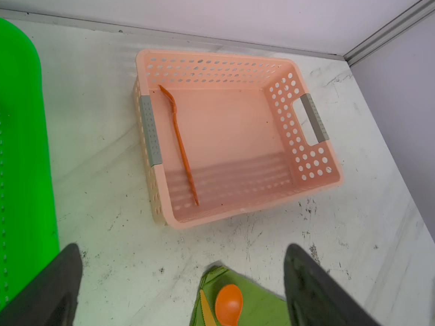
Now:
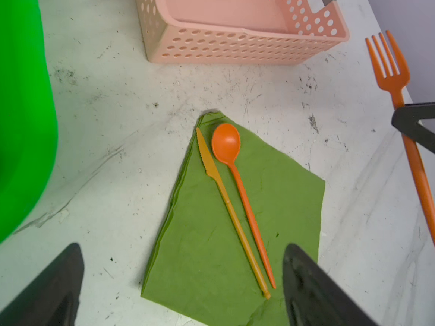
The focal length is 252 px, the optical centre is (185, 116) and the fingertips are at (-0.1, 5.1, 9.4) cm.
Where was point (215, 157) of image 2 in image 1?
[219, 322]
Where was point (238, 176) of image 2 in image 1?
out of view
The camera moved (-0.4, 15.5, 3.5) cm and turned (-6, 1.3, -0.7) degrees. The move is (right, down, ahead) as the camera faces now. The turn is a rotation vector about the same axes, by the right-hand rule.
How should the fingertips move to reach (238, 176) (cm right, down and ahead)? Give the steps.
Same point in image 1: out of view, so can't triangulate
Depth ≈ 29.3 cm
Right of the camera ≈ 6.2 cm
Down from the camera ≈ 6.5 cm
Offset = (right, down, depth) - fingertips = (6.2, 6.5, 29.3) - (-0.1, 5.1, 9.4) = (6.3, 1.4, 19.9) cm
Between the fingers? no
